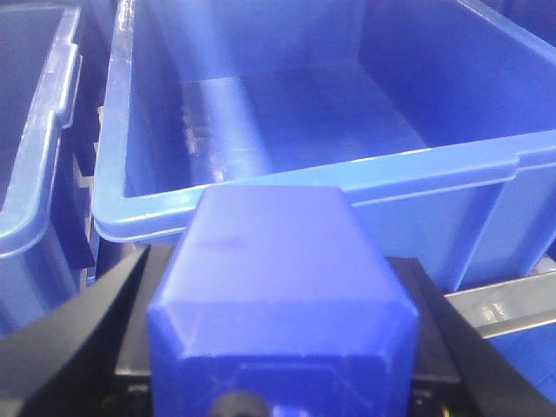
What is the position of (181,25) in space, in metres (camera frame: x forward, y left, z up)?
(0.614, 0.123, 0.235)

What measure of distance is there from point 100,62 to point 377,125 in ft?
1.163

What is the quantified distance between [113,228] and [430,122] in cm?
41.3

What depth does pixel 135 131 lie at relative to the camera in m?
0.298

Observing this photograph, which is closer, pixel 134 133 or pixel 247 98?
pixel 134 133

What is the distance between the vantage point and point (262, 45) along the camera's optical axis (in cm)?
65.4

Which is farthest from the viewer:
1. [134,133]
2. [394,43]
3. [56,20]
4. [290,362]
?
[394,43]

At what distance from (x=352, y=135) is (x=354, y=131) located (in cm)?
1.0

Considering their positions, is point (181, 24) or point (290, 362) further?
point (181, 24)

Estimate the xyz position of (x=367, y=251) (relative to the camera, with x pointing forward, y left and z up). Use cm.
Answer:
(8.4, -2.0, -1.2)

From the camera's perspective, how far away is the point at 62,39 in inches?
15.66

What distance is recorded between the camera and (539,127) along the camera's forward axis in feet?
1.170

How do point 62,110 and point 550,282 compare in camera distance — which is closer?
point 62,110

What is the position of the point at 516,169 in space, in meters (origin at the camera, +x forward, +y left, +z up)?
(0.256, -0.147, 0.012)

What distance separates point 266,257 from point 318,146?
468mm

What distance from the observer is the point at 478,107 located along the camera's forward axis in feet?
1.396

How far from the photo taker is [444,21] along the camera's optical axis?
0.460 metres

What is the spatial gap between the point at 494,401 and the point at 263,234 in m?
0.047

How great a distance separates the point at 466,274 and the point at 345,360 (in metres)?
0.333

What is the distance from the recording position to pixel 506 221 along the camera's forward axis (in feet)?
1.035

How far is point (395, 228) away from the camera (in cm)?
28.3

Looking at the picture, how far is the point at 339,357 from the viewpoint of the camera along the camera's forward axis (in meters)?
0.063

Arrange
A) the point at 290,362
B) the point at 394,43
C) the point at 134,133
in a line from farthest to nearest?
the point at 394,43 → the point at 134,133 → the point at 290,362
